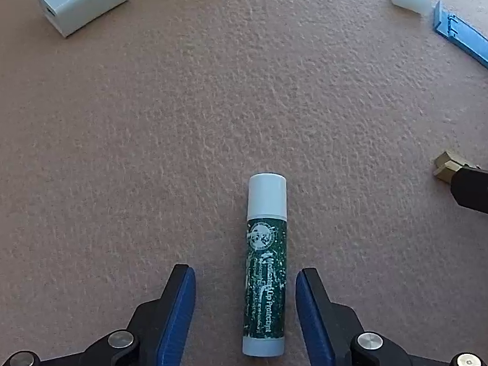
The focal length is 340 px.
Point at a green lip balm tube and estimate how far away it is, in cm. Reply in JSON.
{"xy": [266, 267], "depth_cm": 11.6}
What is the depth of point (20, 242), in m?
0.123
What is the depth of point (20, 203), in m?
0.128
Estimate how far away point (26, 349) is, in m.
0.108
